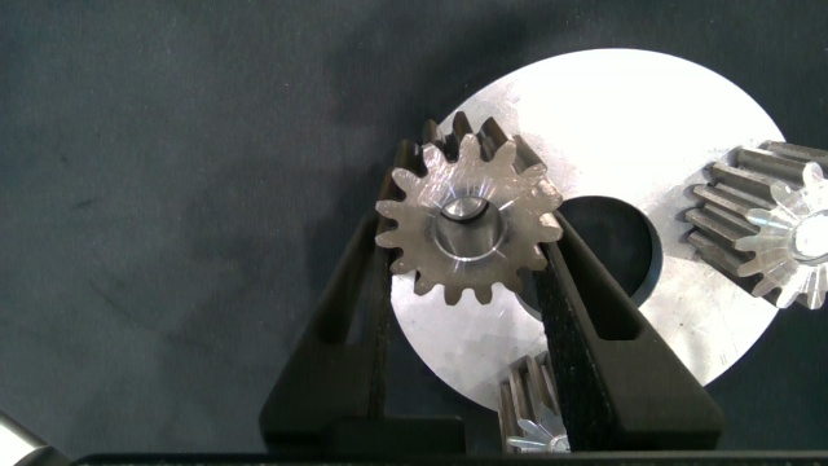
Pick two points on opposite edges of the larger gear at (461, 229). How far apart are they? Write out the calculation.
Actual span ≈ 4.3 cm
Edge pixels: (417, 293), (522, 142)
Span in pixels = √((522 - 417)² + (293 - 142)²) = 184 px
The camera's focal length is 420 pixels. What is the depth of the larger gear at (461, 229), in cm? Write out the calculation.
Distance from the camera = focal length · actual span / span in pixels = 420 · 4.3 / 184 = 9.8 cm
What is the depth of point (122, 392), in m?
0.19
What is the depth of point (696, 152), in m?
0.12
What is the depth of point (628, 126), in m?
0.12
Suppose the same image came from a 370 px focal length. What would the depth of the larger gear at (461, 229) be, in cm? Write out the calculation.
Distance from the camera = focal length · actual span / span in pixels = 370 · 4.3 / 184 = 8.6 cm
